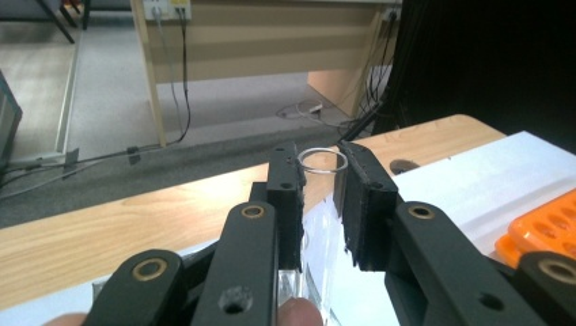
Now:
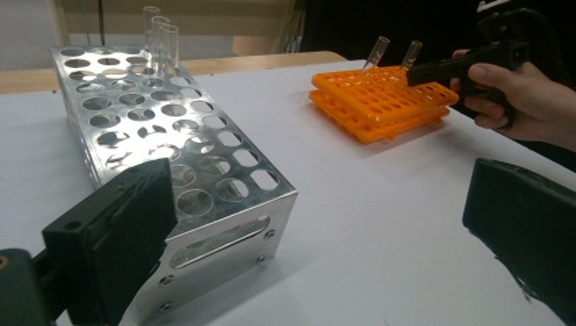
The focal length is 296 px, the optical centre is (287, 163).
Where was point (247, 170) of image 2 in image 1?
out of view
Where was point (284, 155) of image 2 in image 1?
out of view
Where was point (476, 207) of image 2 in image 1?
on the gripper
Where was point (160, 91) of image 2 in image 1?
out of view
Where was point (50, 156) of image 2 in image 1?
out of view
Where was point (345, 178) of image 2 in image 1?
out of view
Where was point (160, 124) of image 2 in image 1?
out of view
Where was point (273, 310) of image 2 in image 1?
out of view
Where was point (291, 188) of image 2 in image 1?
out of view
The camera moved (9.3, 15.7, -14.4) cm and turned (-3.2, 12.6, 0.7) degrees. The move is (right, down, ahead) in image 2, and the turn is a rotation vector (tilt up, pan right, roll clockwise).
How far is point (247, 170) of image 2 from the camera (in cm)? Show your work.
Same point in image 1: out of view, so can't triangulate
Depth ≈ 19.5 cm
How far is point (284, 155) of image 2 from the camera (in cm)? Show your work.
Same point in image 1: out of view, so can't triangulate
Depth ≈ 33.9 cm
